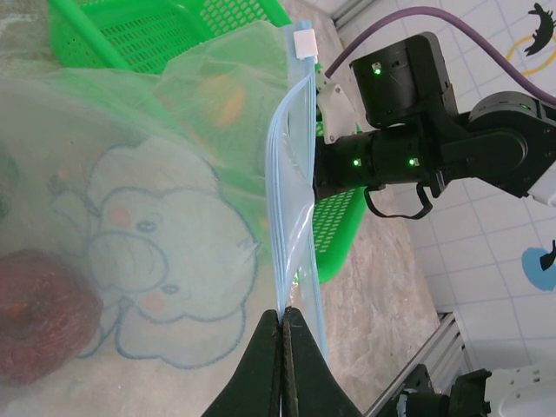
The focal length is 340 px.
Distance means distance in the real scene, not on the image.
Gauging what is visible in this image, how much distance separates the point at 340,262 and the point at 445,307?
21.04 inches

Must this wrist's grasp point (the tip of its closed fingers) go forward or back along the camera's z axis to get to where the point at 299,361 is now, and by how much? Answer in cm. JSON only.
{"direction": "back", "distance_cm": 3.0}

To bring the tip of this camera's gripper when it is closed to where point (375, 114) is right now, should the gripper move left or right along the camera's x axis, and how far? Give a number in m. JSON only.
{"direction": "right", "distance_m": 0.081}

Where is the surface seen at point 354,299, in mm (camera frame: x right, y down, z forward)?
(117, 133, 509)

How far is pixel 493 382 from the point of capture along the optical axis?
41.6 cm

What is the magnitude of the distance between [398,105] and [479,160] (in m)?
0.074

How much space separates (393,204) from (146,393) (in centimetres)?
57.6

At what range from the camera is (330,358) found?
0.435 m

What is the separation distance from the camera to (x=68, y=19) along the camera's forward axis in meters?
0.225

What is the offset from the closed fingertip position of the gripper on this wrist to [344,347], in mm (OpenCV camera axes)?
(90, 154, 364)

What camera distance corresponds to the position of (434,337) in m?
0.651

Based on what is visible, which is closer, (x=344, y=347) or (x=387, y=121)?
(x=387, y=121)

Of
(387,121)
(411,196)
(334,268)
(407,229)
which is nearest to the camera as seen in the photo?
(387,121)

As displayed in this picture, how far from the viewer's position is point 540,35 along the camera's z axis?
594mm

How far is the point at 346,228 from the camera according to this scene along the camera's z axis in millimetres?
382

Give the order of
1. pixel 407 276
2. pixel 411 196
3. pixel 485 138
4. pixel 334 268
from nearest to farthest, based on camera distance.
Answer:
pixel 485 138 → pixel 334 268 → pixel 407 276 → pixel 411 196

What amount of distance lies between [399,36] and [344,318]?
2.067 feet

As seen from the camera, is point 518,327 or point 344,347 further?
point 518,327

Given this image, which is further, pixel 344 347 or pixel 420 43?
pixel 344 347

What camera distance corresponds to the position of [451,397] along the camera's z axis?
0.449m

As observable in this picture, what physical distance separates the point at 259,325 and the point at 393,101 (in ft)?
0.787

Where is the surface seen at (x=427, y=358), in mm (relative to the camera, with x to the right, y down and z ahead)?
(273, 268, 611)

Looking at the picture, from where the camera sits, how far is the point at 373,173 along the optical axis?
31.2cm

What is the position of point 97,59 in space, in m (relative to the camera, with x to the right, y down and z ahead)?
(-0.131, -0.110, 0.247)

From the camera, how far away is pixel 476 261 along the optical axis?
700 mm

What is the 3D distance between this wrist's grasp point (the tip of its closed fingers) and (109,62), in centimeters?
22.7

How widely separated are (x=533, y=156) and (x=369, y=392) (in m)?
0.372
